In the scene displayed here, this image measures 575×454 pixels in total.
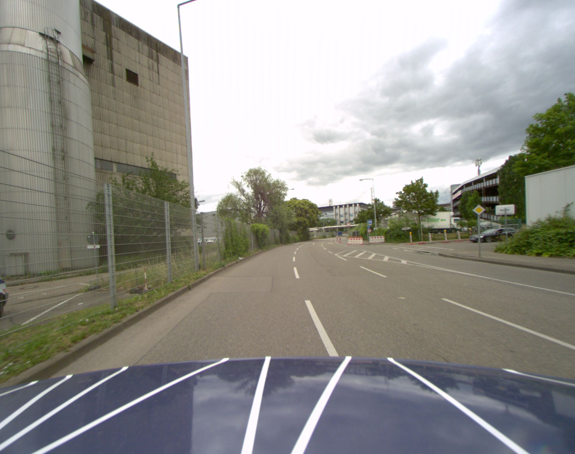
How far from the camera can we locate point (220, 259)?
41.0 ft

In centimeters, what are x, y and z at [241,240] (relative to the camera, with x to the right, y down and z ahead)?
(-347, 103, 1715)

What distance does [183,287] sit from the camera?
685 cm

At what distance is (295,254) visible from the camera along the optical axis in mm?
19564

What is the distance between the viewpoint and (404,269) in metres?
10.8

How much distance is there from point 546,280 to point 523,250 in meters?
7.16

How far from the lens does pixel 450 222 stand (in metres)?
38.3

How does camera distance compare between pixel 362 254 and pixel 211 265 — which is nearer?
pixel 211 265

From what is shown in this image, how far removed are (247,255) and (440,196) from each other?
30.8 m

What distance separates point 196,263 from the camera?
915 centimetres

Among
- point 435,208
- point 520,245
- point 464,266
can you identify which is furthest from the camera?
point 435,208

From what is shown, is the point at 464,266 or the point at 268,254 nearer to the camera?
the point at 464,266

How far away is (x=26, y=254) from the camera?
49.3 feet

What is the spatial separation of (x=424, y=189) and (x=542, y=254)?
77.8 feet

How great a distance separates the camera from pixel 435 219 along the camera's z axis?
126 feet

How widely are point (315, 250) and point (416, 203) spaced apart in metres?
20.2

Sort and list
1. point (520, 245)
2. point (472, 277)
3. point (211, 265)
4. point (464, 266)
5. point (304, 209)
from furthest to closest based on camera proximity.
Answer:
point (304, 209) → point (520, 245) → point (464, 266) → point (211, 265) → point (472, 277)

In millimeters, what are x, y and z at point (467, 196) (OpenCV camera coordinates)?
(49123, -8134, 70372)

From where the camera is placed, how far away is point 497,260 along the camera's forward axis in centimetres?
1307

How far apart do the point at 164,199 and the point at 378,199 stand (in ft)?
126

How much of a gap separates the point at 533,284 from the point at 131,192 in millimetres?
28391

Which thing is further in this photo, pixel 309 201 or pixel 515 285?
pixel 309 201

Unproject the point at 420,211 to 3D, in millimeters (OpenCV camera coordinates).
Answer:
(19107, -2217, 36354)
